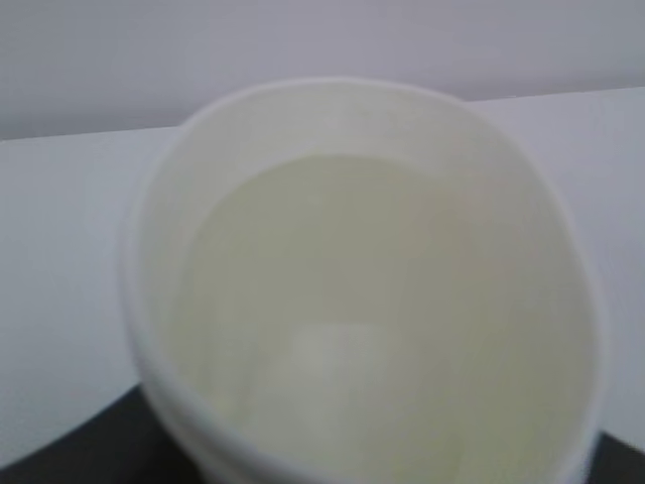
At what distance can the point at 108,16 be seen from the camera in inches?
11.64

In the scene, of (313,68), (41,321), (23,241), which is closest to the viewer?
(41,321)

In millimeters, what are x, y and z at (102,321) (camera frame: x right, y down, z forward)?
(-87, 38, 197)

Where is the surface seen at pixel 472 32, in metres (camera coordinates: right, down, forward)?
(0.107, -0.138, 0.359)

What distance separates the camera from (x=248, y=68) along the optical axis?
13.26 inches

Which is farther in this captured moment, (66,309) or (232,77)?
(232,77)

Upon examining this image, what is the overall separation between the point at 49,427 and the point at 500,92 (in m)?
0.37

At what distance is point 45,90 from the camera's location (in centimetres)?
31.6

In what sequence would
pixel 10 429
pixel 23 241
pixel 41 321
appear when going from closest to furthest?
pixel 10 429
pixel 41 321
pixel 23 241

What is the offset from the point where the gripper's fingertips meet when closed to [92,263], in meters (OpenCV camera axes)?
(-0.105, -0.015, 0.102)

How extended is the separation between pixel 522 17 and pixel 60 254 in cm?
33.5

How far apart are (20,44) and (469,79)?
1.000 ft

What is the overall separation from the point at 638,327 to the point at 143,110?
12.15 inches

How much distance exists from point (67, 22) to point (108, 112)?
0.06 m

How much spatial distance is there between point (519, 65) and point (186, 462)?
38.9 centimetres

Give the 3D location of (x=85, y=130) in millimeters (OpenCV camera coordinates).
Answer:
(-161, -64, 338)

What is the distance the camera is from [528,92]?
15.98 inches

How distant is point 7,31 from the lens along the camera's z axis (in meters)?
0.29

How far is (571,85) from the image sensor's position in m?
0.41

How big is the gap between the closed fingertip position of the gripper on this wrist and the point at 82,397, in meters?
0.10

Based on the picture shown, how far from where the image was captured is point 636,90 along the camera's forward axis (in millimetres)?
391

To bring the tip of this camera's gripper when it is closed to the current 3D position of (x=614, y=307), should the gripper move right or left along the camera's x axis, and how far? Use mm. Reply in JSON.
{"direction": "right", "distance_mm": 120}

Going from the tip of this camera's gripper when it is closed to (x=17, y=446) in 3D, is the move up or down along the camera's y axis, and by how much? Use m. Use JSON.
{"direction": "down", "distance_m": 0.038}

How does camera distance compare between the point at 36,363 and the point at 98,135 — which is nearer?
the point at 36,363

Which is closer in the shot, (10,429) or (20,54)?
(10,429)

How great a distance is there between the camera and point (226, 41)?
32.1cm

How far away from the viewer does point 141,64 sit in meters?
0.32
